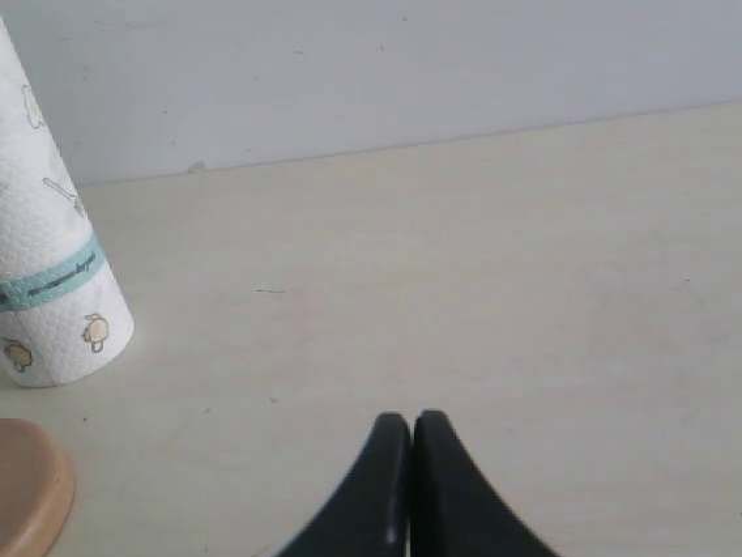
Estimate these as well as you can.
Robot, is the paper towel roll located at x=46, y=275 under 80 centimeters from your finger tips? Yes.
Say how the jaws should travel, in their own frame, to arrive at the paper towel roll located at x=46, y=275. Left: 21.5 centimeters / down: 5.5 centimeters / forward: 26.3 centimeters.
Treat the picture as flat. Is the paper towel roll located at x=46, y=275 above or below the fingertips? Above.
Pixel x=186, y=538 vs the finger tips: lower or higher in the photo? Lower.
